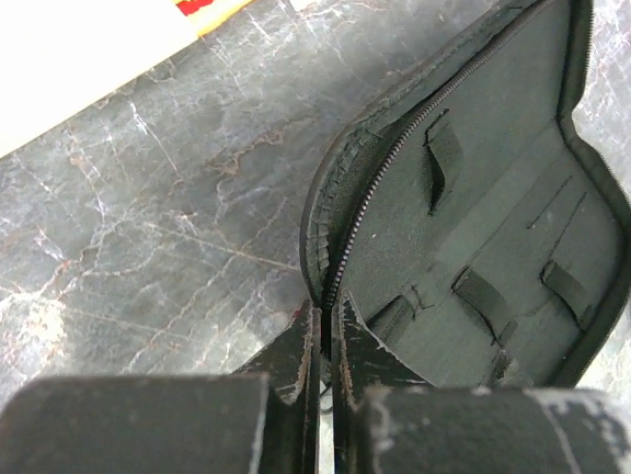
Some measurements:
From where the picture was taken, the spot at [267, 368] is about 3.2 inches away.
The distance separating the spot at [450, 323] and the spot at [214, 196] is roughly 5.0 inches.
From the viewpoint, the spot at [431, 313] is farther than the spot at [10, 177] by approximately 2.2 inches.
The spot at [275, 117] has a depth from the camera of 7.2 inches.
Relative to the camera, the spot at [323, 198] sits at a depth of 5.1 inches.
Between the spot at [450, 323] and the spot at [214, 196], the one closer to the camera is the spot at [214, 196].
